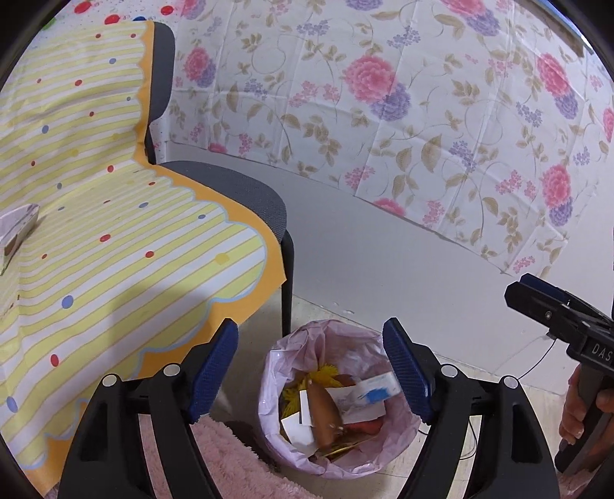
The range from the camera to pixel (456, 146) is 372 mm.
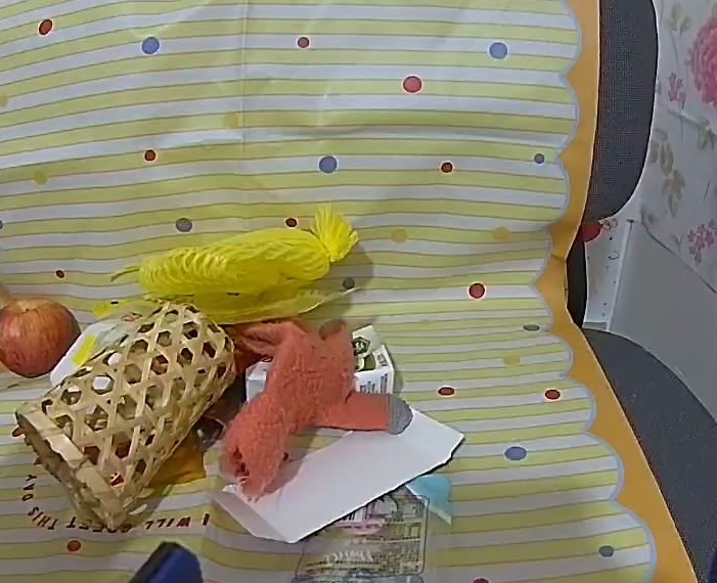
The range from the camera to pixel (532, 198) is 530 mm.
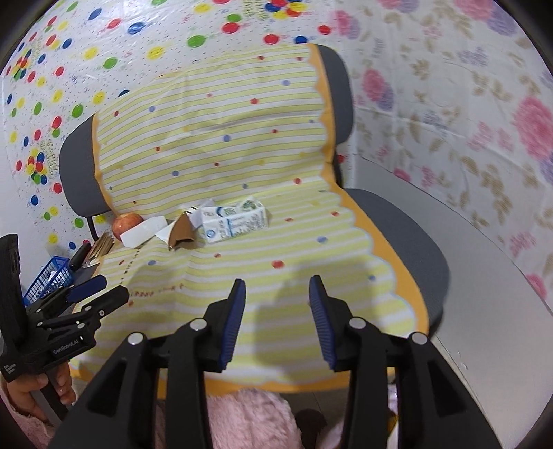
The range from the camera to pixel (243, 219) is 341 mm.
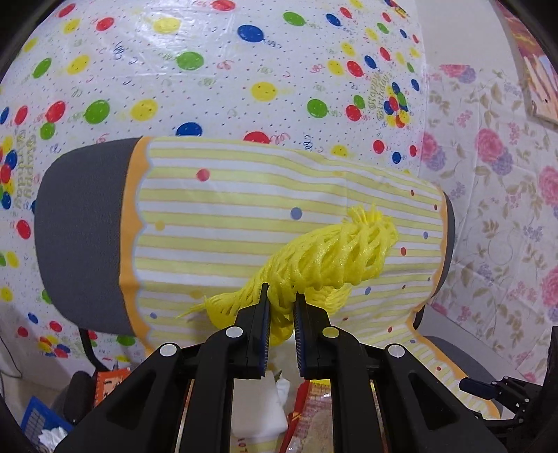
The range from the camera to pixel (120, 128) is 243 mm.
